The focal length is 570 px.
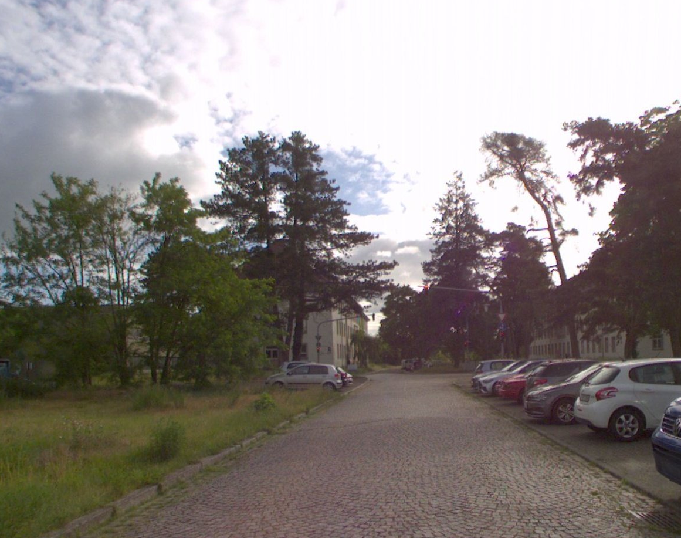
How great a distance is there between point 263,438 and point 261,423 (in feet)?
3.33

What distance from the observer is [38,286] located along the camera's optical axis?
26.5 meters

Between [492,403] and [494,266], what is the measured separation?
160 ft

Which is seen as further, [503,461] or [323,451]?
[323,451]

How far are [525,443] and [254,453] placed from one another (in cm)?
491

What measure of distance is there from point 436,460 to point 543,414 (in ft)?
18.4

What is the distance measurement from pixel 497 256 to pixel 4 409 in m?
57.5

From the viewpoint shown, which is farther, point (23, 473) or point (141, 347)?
point (141, 347)

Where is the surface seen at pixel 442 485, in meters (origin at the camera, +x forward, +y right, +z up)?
(6.36, 1.22, -2.52)

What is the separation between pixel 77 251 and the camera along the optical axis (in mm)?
27181

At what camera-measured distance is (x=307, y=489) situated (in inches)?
260

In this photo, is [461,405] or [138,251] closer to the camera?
[461,405]

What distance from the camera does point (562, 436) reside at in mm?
10482

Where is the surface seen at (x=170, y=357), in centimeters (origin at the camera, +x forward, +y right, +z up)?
(2800, -788, -425)

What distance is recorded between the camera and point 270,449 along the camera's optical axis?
10.4m

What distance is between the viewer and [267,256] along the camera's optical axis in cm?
5014

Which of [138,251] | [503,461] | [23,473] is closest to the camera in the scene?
[23,473]

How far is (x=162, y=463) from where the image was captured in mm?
8414

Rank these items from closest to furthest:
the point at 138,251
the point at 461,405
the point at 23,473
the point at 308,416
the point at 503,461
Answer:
the point at 23,473 < the point at 503,461 < the point at 308,416 < the point at 461,405 < the point at 138,251

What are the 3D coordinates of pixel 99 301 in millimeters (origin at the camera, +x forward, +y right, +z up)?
(26079, -10140, -1528)

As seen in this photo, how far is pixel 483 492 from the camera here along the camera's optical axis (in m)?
5.95

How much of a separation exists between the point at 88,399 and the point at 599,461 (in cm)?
2048

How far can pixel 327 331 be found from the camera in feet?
254
